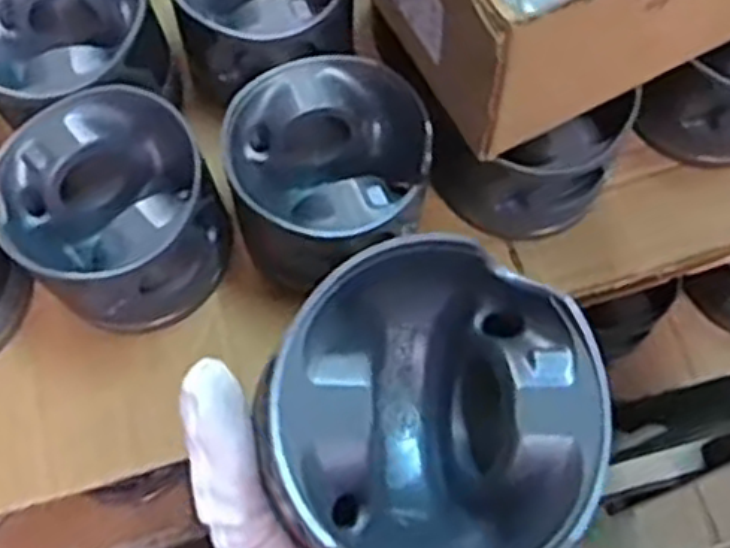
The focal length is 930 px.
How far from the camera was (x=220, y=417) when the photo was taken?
263mm

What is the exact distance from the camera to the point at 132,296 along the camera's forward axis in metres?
0.394

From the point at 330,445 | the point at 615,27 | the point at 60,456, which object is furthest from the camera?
the point at 60,456

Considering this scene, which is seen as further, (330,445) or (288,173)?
(288,173)

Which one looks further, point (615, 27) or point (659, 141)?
point (659, 141)

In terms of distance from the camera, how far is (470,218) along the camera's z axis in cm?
45.4

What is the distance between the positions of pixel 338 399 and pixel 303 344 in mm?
16

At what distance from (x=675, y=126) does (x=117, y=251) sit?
26.9 centimetres

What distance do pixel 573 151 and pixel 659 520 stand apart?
113.5cm

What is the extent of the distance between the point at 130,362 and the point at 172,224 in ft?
0.291

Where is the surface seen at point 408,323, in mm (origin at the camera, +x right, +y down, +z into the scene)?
(13, 15, 284)

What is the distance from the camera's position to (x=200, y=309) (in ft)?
1.460

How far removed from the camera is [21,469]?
42.5cm

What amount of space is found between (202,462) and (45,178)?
0.622 feet

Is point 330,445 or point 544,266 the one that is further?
point 544,266

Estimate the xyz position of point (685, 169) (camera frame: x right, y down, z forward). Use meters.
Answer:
(0.162, -0.053, 0.464)

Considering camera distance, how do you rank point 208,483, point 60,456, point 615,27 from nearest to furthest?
point 208,483 → point 615,27 → point 60,456

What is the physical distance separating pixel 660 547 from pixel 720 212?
1.056 metres

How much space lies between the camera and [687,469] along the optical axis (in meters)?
1.063

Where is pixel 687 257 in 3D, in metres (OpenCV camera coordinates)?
(0.160, -0.008, 0.458)

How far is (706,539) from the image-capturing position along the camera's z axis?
138.8cm

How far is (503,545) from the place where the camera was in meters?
0.259

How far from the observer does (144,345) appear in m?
0.443
